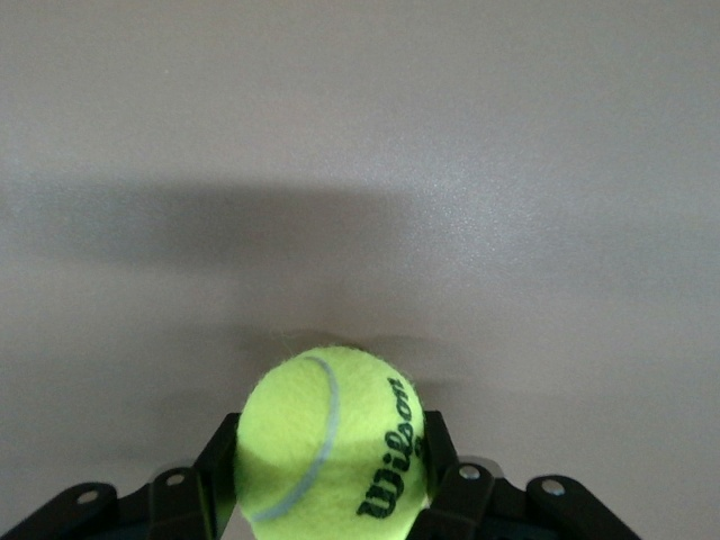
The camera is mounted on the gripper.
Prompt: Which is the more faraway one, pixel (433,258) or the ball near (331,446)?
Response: Pixel (433,258)

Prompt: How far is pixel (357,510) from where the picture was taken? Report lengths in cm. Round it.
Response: 12 cm

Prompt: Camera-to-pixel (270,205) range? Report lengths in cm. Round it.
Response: 17 cm

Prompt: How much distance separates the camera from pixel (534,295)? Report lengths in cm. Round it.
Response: 17 cm

